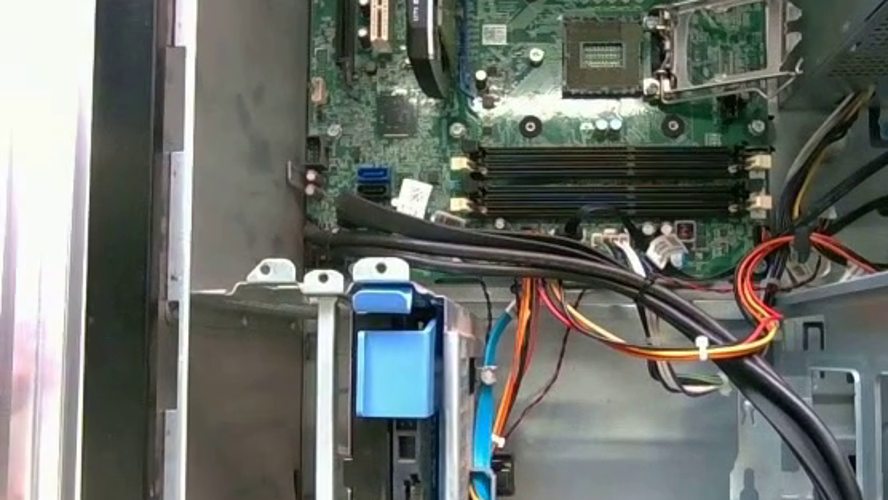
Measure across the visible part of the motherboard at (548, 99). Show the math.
True size ≈ 24.2 cm
Edges: (311, 91), (769, 107)
Apparent size = √((769 - 311)² + (107 - 91)²) = 458 px
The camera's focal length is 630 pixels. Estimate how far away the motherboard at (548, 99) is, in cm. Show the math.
Depth = focal length × true size / apparent size = 630 × 24.2 / 458 = 33.3 cm
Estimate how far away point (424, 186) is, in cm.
26.3
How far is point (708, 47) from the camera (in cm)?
33.1
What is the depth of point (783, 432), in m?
0.228
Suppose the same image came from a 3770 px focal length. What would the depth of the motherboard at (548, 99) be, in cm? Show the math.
Depth = focal length × true size / apparent size = 3770 × 24.2 / 458 = 199.2 cm
